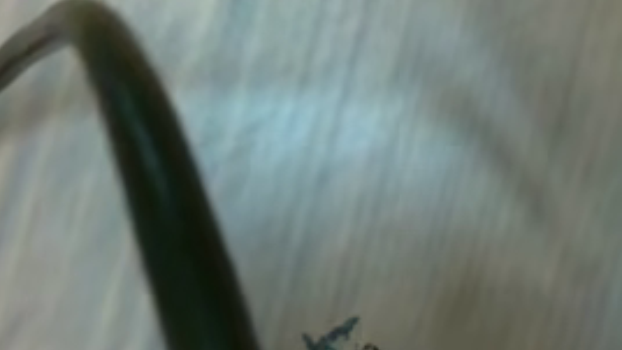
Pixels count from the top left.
Input: Estimate how far the spot at pixel (541, 128) lies from the spot at pixel (460, 5) in the physical scene. Use millimetres. A rough figure will do.
Output: 29
Input: Let me know whether the spot at pixel (247, 1) is farther from the camera than 100 mm. Yes or no?
Output: Yes
Input: Need depth of the spot at pixel (460, 5) from the camera. Use millimetres. A rough figure will do.
Output: 142
Input: How distant is the spot at pixel (569, 133) from the spot at pixel (539, 232), in millimetres? A rough figure will do.
Output: 20
Input: What is the depth value of the spot at pixel (465, 188), in millimetres? A rough figure will do.
Output: 145
Input: What depth would a depth sensor at the camera report for the spot at pixel (539, 232), in millimetres? A rough figure will do.
Output: 143
Input: how far away is the spot at pixel (465, 188) from the spot at pixel (247, 1)
Use millimetres. A rough figure will do.
Output: 57
Input: What distance is the spot at pixel (569, 133) from the camera at, in millimetres? A rough figure will do.
Output: 140
